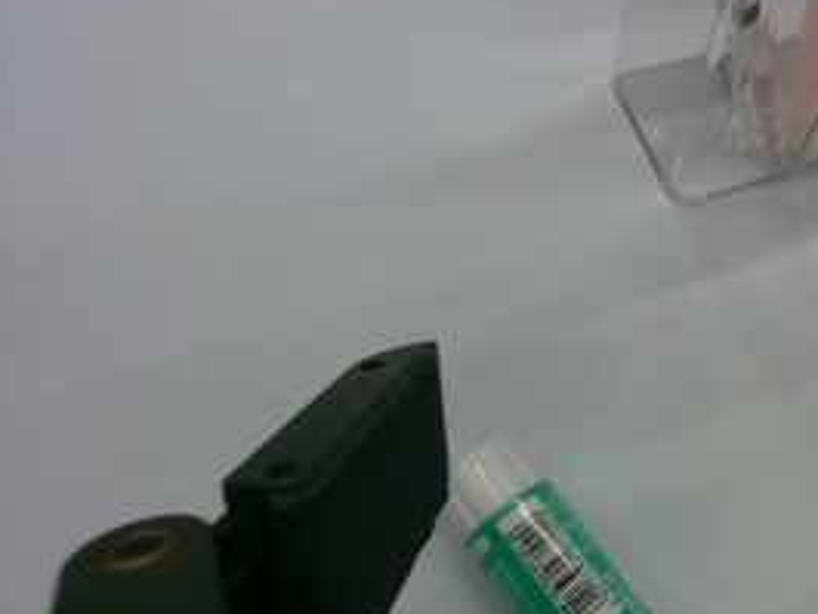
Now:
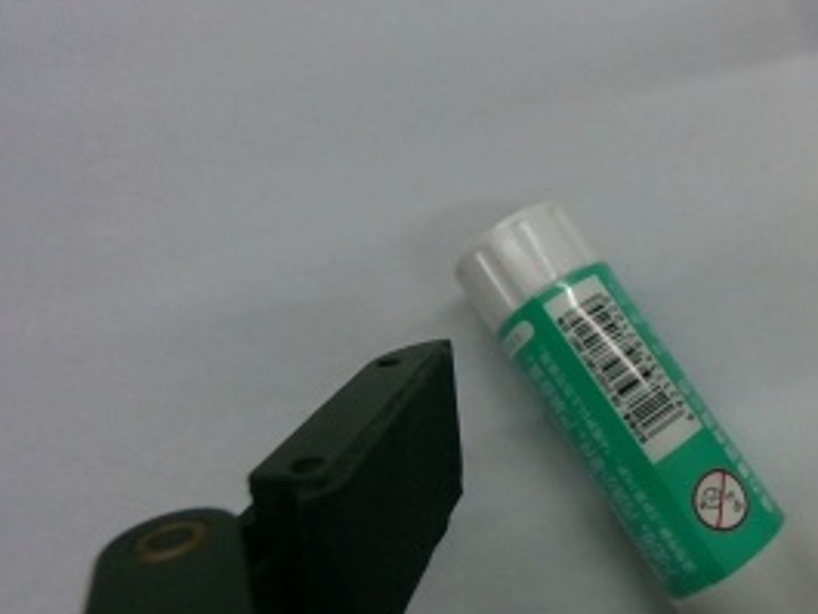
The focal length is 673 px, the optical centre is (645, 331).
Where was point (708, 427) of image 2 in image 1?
[628, 608]
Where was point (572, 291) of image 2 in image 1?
[524, 505]
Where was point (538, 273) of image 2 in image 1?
[490, 498]
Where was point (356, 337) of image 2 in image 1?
hidden
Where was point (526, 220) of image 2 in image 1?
[480, 458]
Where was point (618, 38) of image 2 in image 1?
[555, 283]
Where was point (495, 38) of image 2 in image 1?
[458, 295]
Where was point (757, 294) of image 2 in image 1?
[676, 482]
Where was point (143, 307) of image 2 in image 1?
hidden
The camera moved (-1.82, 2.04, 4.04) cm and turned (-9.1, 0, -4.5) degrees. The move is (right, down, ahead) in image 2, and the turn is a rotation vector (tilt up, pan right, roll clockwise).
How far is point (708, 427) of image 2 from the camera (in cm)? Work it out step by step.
Match in image 1: (628, 608)
Lens distortion: small
Without the rotation = (628, 608) rotated by (9.1, 0, 4.5) degrees = (612, 488)
Parallax in x = 612 − 708 = -96 px
Pixels from centre = 612 − 645 = -33 px
Depth = (focal length × move right − pixels from centre × move ahead) / parallax = (673 × (-1.82) − (-33) × 4.04) / (-96) = (-1224.86 − (-133.32)) / (-96) = -1091.54 / (-96) = 11.4 cm
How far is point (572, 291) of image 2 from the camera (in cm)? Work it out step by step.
Match in image 1: (524, 505)
Lens distortion: small
Without the rotation = (524, 505) rotated by (9.1, 0, 4.5) degrees = (518, 385)
Parallax in y = 385 − 291 = 94 px
Pixels from centre = 385 − 331 = 54 px
Depth = (focal length × move down − pixels from centre × move ahead) / parallax = (673 × 2.04 − 54 × 4.04) / 94 = (1372.92 − 218.16) / 94 = 1154.76 / 94 = 12.3 cm
